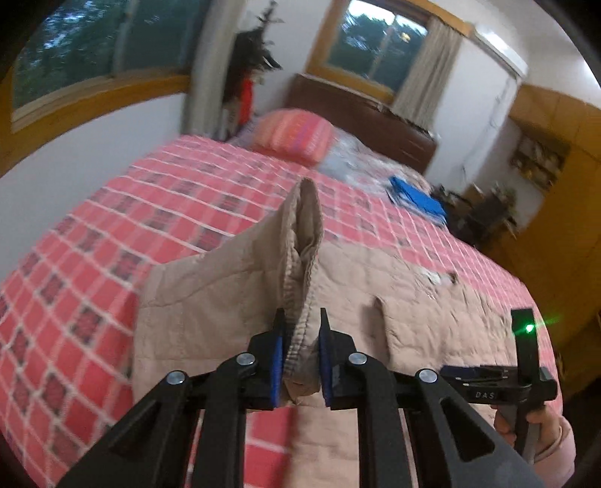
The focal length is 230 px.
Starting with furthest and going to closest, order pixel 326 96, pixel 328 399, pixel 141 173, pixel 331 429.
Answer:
pixel 326 96 → pixel 141 173 → pixel 331 429 → pixel 328 399

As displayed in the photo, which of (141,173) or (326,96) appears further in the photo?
(326,96)

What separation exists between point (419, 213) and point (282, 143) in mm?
1006

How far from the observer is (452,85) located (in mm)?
1668

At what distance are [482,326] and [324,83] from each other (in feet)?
8.588

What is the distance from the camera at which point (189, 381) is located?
0.063 metres

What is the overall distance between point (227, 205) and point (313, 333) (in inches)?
13.45

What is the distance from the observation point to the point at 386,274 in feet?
1.180

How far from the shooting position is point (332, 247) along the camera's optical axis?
0.363 metres

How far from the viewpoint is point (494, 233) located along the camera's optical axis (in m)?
1.739

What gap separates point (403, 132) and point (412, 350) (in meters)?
2.633

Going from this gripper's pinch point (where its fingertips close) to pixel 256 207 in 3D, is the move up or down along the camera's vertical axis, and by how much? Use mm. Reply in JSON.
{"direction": "up", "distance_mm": 122}

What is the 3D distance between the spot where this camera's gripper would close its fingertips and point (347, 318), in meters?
0.169

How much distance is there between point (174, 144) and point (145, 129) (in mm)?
954

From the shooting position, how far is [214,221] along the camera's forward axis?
35.6 centimetres

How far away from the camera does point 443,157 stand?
227.0 cm

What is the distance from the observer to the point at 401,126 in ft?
6.961

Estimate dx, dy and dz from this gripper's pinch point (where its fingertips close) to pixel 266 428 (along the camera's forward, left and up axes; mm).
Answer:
(48, 32, -135)

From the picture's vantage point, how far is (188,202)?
1.211ft

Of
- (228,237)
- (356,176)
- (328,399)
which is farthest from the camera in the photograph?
(356,176)

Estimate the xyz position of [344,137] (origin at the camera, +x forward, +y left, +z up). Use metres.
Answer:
(2.087, -0.449, 1.198)

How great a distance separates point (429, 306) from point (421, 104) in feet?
8.460

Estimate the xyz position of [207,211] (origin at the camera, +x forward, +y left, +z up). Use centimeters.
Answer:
(36.9, 15.9, 7.6)

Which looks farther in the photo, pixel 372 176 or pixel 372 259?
pixel 372 176

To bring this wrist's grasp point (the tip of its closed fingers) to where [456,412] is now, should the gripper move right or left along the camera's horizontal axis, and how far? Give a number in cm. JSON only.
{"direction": "right", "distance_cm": 4.8}

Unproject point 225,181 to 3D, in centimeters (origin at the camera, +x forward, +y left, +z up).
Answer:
(45.0, 15.7, 15.6)

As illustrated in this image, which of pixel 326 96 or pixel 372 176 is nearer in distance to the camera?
pixel 372 176
